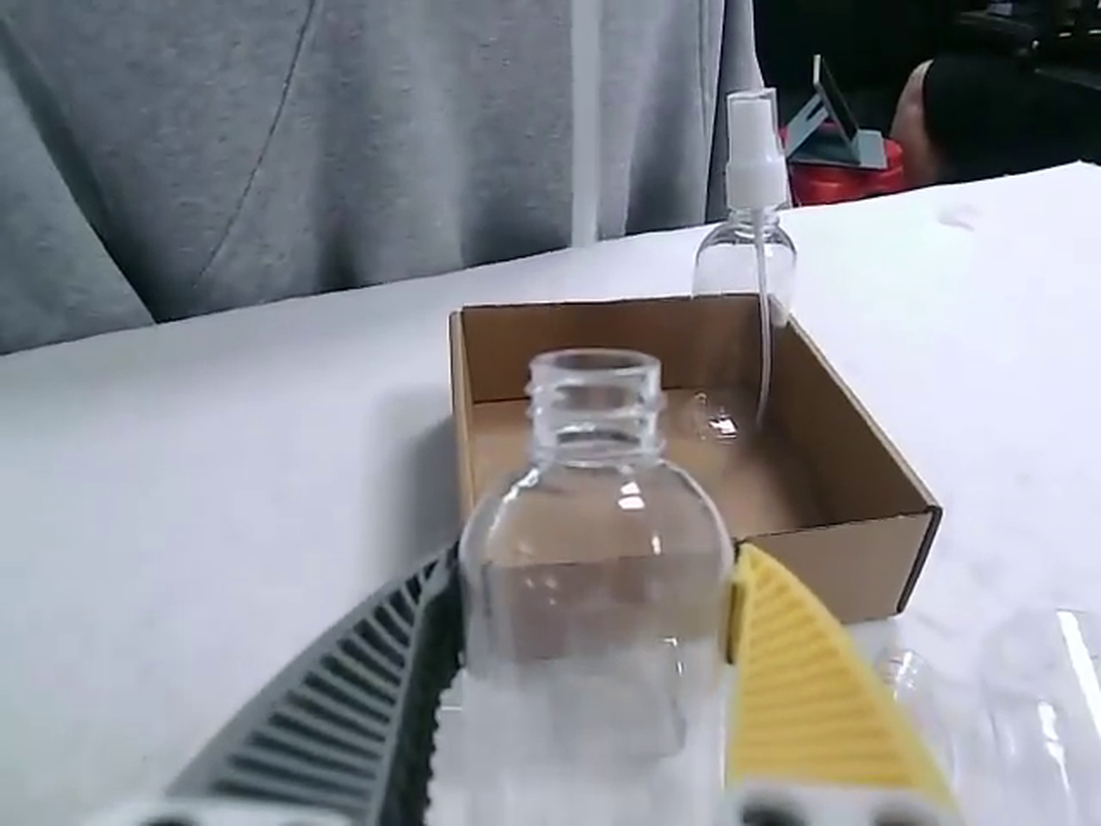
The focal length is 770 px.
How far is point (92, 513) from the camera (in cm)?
31.3
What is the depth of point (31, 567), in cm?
29.0
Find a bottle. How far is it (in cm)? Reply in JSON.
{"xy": [597, 560], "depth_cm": 10.5}
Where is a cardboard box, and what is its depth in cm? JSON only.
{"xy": [819, 491], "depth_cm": 29.5}
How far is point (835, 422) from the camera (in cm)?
28.2
